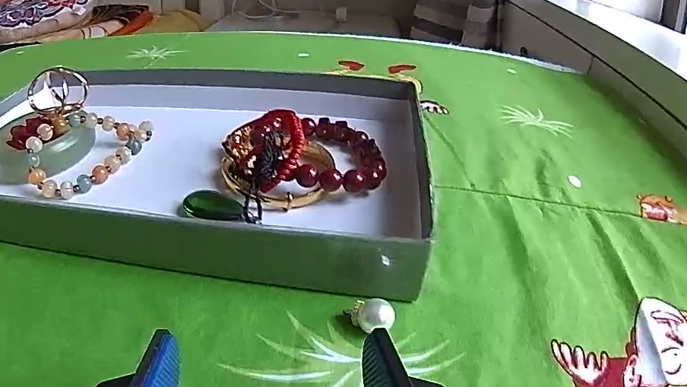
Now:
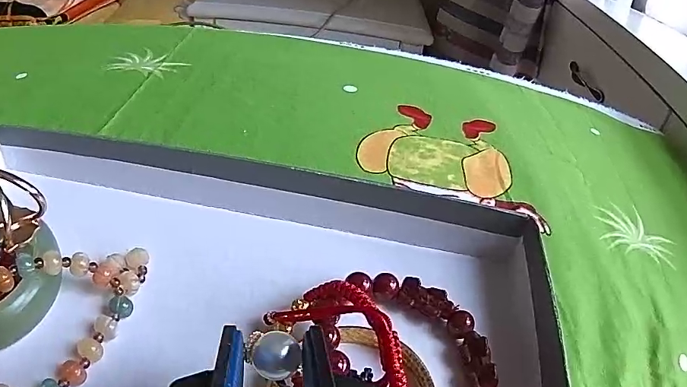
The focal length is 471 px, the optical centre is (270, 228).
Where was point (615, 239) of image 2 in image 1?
[510, 119]
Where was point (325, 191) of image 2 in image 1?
[269, 83]
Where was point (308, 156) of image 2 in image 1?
hidden
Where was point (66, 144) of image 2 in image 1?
[100, 78]
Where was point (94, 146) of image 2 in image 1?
[119, 76]
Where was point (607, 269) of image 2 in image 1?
[501, 134]
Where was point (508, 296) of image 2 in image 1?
[401, 132]
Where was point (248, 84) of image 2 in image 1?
[228, 57]
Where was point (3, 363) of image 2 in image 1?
[52, 182]
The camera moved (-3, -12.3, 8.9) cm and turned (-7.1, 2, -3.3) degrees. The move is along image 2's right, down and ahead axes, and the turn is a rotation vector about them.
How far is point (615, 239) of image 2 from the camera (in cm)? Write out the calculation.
In image 1: (510, 119)
Lens distortion: too large to triangulate
Estimated depth ≈ 23.5 cm
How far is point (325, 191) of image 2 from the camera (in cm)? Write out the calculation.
In image 1: (269, 83)
Lens distortion: small
Corrected for the turn = (269, 83) rotated by (7.1, -2, 3.3) degrees = (263, 16)
Disparity in y = 16 − 191 = -175 px
Pixels from centre = 16 − 228 = -212 px
Depth = (focal length × move down − pixels from centre × move ahead) ÷ disparity = (471 × (-12.3) − (-212) × 8.9) ÷ (-175) = (-5793.3 − (-1886.8)) ÷ (-175) = -3906.5 ÷ (-175) = 22.3 cm
